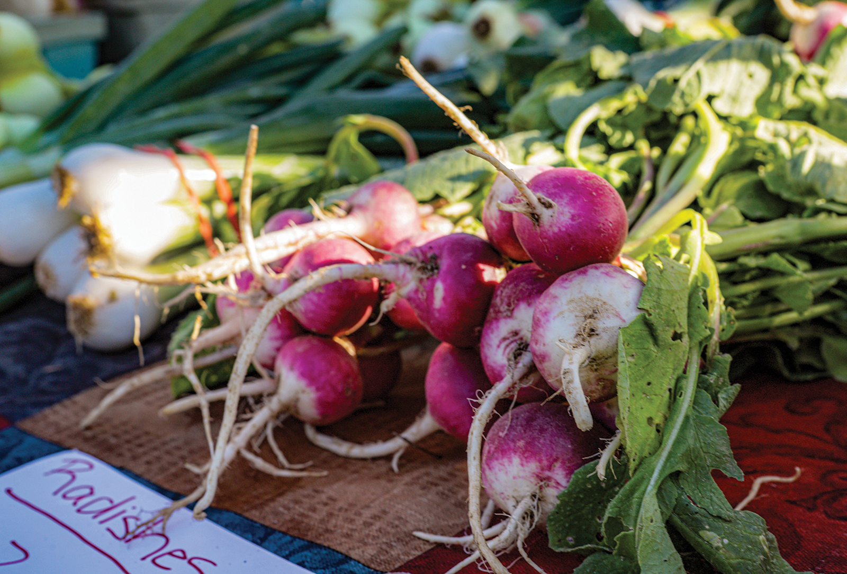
the radish root near (151, 378) measured width (cm): 0.6
nearer item, the purple and white radish near (419, 278) vs the radish root near (151, 378): purple and white radish
